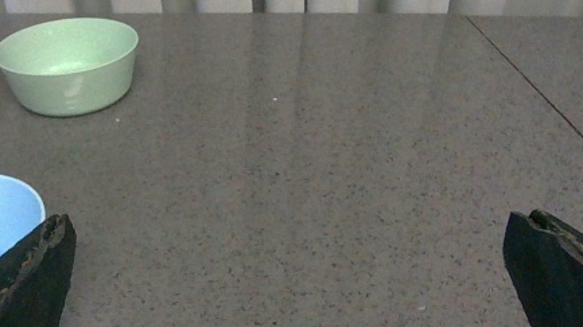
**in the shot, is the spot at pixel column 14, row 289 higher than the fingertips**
no

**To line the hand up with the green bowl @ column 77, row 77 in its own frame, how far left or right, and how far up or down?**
left 12.7 centimeters and down 11.7 centimeters

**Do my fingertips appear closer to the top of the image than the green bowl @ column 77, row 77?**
no

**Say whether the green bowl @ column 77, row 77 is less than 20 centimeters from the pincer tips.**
no

